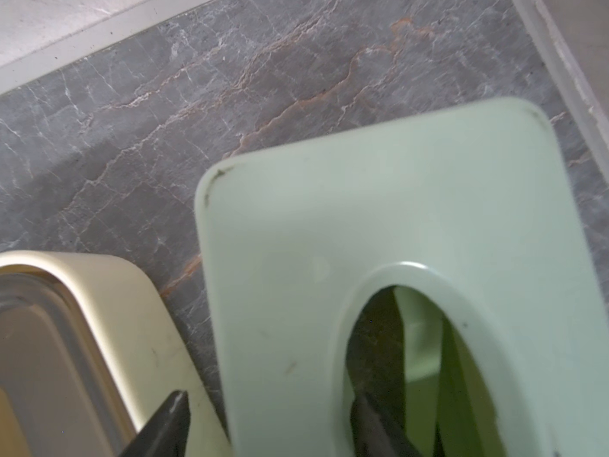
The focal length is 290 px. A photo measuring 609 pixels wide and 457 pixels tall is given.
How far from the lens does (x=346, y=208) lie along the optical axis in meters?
0.09

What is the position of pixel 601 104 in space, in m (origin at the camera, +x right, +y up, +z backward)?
(0.192, 0.074, -0.215)

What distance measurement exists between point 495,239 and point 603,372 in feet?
0.13

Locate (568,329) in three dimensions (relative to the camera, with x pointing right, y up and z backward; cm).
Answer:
(7.1, -2.6, -8.6)

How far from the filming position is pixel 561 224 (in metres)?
0.09

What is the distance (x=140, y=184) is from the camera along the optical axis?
0.593 ft

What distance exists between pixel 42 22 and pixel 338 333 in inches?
10.75

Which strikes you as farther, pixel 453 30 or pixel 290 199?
pixel 453 30

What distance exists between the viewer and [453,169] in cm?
9.0

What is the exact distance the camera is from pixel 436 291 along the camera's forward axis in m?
0.09

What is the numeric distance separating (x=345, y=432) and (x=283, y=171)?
2.84 inches

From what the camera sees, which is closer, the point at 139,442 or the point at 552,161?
the point at 139,442

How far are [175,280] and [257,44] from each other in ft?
0.51

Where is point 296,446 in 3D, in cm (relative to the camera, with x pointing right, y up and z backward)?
(-0.3, -5.6, -7.8)

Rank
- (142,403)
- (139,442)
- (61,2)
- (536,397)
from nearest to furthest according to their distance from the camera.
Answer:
(139,442)
(536,397)
(142,403)
(61,2)

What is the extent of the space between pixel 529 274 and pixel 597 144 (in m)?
0.18

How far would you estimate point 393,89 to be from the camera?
0.20 metres

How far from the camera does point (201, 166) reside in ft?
0.61

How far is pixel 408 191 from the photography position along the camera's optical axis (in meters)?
0.09

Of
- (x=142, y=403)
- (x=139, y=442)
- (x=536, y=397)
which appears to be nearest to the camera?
(x=139, y=442)

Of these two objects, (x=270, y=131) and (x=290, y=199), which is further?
(x=270, y=131)

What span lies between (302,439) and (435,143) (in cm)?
8.7

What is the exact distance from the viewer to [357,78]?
20.0 cm
